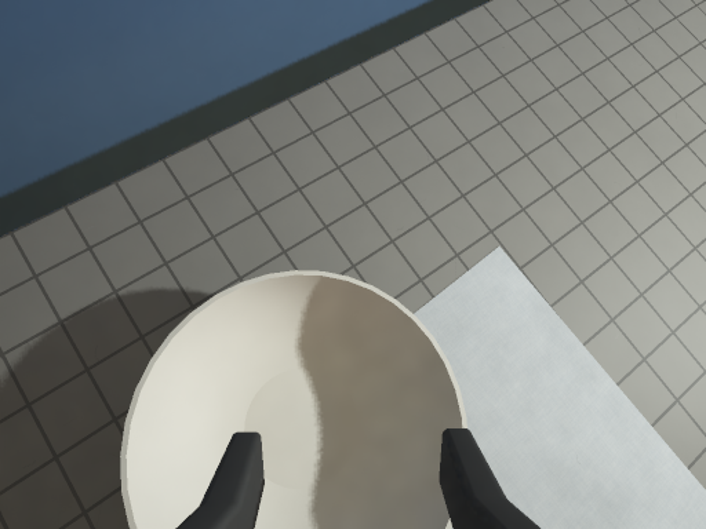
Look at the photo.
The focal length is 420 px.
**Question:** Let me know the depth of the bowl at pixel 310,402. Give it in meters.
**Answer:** ~0.291 meters

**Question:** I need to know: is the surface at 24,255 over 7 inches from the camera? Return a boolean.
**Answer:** True

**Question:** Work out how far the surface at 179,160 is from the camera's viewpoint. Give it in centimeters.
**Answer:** ~33.3 centimeters

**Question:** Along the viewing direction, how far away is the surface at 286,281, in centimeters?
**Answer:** ~26.3 centimeters

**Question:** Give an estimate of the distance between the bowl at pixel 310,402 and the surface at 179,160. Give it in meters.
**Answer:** ~0.215 meters

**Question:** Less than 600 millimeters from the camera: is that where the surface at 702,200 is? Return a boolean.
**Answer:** True

